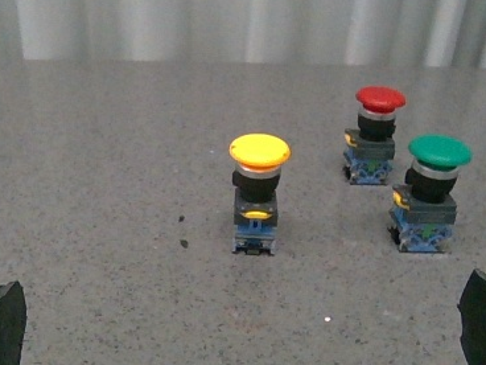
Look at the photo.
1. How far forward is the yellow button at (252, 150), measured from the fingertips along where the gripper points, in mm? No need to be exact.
218mm more.
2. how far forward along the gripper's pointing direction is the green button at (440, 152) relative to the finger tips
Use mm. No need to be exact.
Something like 219mm.
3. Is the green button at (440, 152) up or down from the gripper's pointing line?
Move the gripper down.
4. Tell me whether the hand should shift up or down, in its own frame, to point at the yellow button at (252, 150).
Go down.
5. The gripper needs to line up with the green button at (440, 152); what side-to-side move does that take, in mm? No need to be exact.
152mm to the right, more or less.
